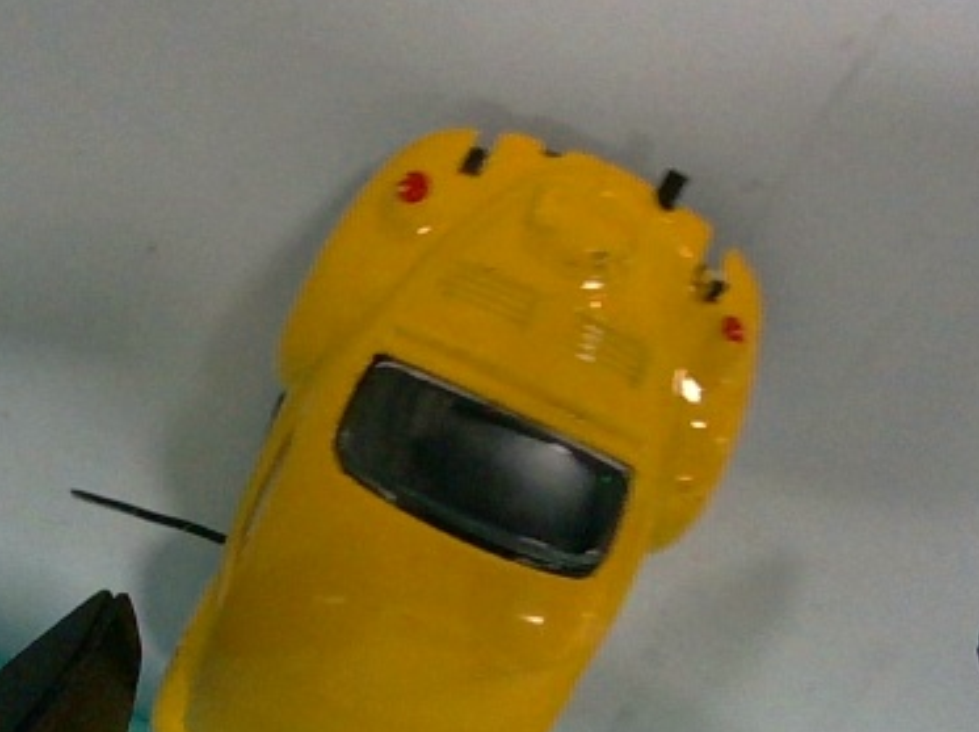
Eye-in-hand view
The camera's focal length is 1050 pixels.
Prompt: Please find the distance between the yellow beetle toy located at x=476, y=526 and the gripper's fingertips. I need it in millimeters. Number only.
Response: 16

